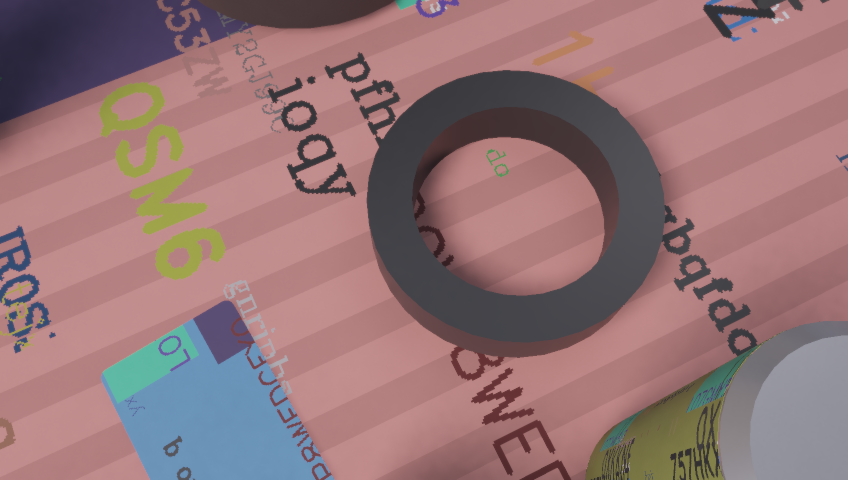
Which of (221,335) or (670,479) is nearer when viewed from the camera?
(670,479)

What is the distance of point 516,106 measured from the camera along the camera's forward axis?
0.949ft

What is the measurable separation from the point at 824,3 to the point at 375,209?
22.8cm

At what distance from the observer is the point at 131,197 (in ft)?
0.99

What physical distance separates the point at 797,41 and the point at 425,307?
0.21m

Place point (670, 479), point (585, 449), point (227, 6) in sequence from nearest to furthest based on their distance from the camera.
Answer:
point (670, 479) → point (585, 449) → point (227, 6)

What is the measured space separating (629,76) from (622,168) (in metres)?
0.06

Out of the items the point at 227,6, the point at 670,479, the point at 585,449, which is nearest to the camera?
the point at 670,479

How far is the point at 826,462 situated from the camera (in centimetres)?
13.6

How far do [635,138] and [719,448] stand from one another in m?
0.17

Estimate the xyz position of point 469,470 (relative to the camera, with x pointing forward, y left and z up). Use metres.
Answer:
(0.263, -0.016, -0.081)

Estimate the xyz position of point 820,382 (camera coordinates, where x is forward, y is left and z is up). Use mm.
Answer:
(141, -74, -27)

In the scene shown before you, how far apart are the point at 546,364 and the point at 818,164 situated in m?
0.14

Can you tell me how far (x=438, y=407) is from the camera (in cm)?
27.1

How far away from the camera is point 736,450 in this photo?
138 mm

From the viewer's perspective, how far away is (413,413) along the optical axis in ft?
0.89

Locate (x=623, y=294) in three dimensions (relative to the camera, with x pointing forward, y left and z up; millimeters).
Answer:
(262, -70, -19)

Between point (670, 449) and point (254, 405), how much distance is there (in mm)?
155

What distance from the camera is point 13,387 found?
274mm

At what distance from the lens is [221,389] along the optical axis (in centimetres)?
27.3

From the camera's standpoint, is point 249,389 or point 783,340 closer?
point 783,340

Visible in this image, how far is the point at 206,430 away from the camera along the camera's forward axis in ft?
0.88
